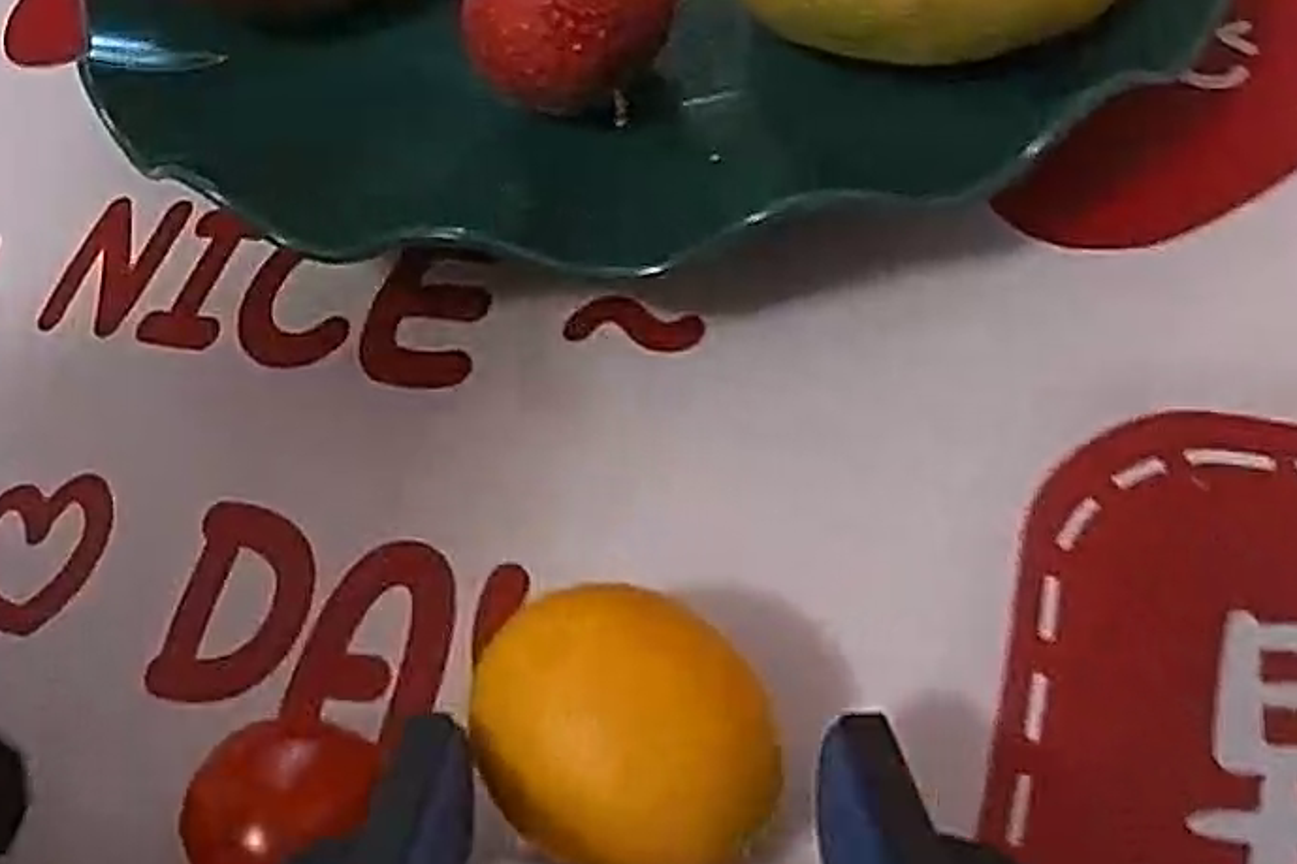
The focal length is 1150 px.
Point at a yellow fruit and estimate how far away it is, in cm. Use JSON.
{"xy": [622, 733], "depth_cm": 11.4}
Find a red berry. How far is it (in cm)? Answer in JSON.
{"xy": [569, 12], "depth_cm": 16.7}
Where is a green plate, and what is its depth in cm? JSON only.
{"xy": [351, 138], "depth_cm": 19.0}
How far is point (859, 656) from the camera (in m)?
0.142
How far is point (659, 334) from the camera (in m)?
0.171
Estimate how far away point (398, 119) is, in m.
0.195
